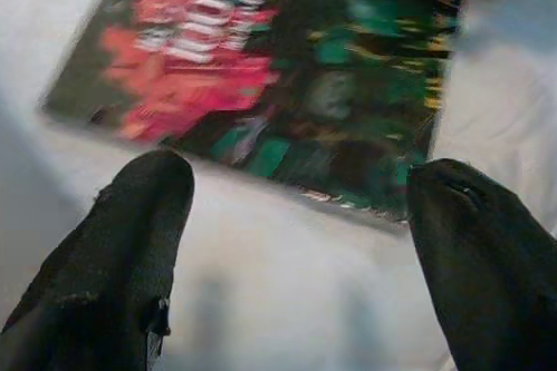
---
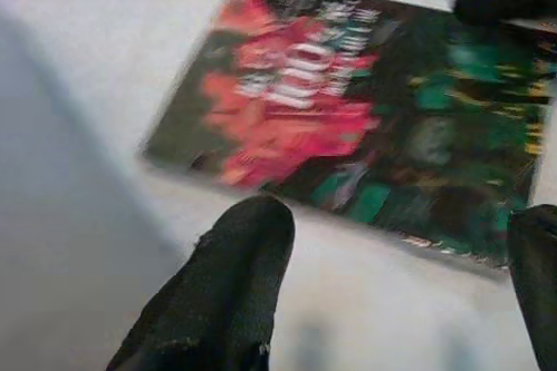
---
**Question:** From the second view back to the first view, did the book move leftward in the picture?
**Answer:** yes

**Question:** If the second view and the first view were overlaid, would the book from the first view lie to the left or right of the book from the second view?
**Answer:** left

